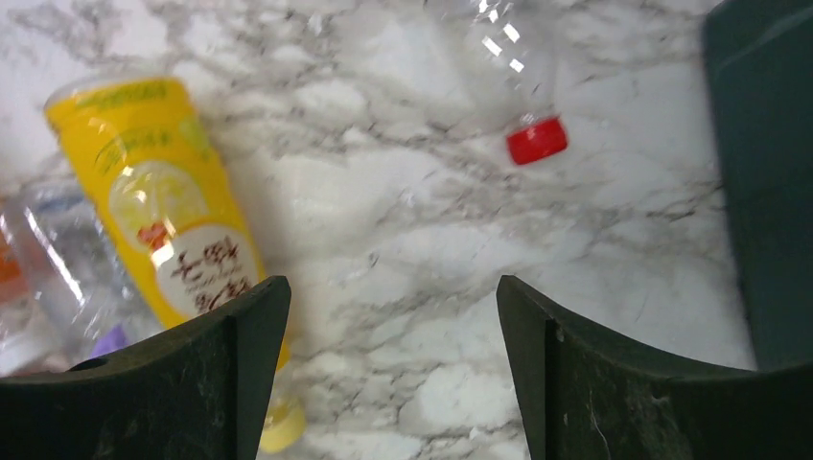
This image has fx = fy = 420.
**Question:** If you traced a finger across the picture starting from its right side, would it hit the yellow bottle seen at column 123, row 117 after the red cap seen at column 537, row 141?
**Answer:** yes

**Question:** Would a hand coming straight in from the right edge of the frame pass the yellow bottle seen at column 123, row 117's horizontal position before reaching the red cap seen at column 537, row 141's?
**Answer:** no

